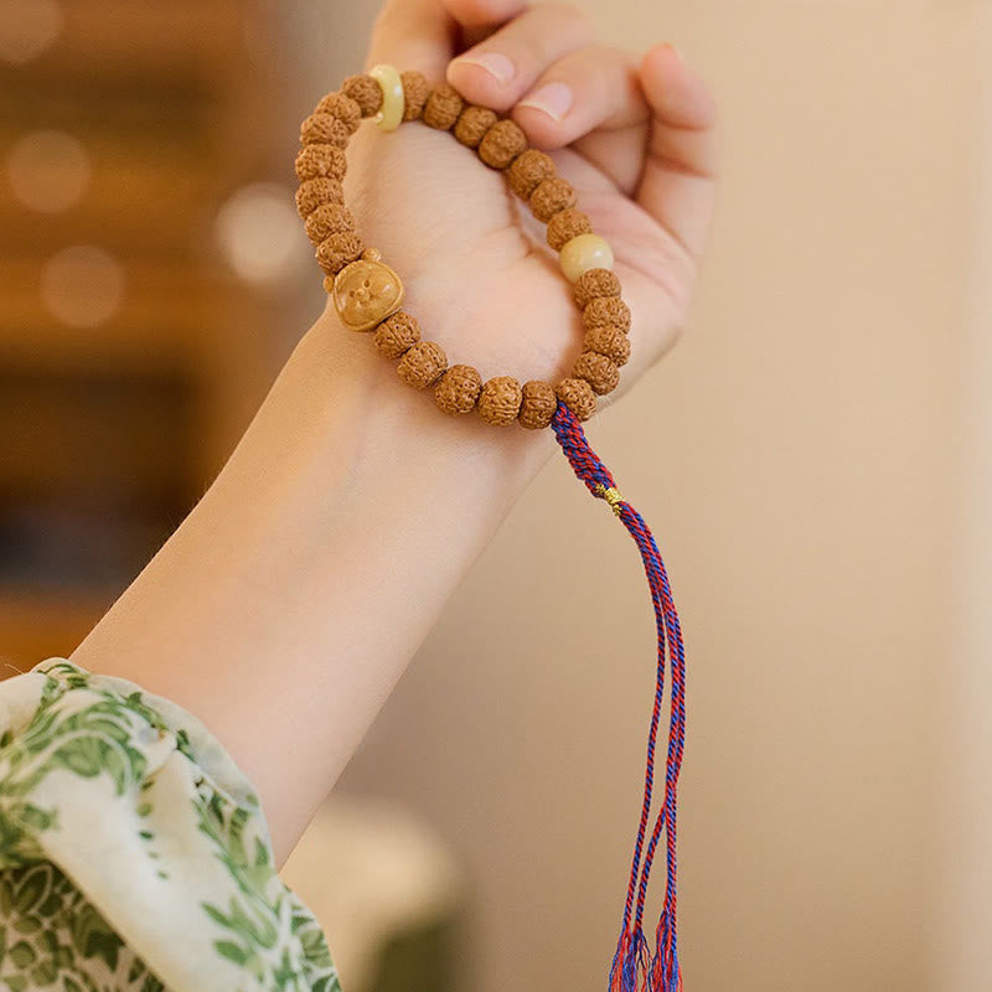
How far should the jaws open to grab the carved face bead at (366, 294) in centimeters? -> 1.4 cm
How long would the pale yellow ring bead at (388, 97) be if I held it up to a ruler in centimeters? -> 1.4 cm
